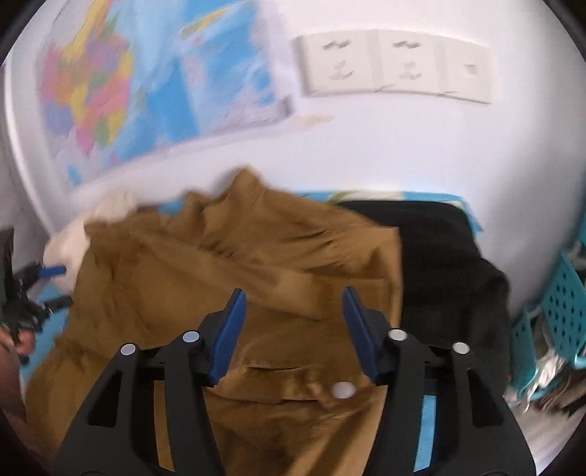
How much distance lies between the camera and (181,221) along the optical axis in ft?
1.053

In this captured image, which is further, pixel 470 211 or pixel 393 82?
pixel 470 211

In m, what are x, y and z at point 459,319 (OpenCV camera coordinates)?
(0.152, 0.076, 0.166)

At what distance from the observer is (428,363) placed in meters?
0.062

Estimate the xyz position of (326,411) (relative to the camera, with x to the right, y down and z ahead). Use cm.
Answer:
(1.9, 11.5, 11.9)

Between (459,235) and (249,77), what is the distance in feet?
1.127

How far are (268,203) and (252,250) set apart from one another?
0.070 meters

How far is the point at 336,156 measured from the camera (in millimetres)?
301

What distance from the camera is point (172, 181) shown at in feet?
1.253

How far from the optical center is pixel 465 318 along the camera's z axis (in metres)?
0.166

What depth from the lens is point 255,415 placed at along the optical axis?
12.4 centimetres

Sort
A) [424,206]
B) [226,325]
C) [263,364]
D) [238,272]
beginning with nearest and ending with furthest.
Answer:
[226,325]
[263,364]
[238,272]
[424,206]

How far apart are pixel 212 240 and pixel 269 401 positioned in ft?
0.603

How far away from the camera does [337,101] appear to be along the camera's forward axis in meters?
0.249

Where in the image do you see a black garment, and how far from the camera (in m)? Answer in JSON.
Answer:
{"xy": [451, 256], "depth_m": 0.217}

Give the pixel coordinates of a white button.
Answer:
[342,390]

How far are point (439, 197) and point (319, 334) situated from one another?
267 millimetres

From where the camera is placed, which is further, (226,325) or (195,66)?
(195,66)

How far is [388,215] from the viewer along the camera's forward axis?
10.95 inches
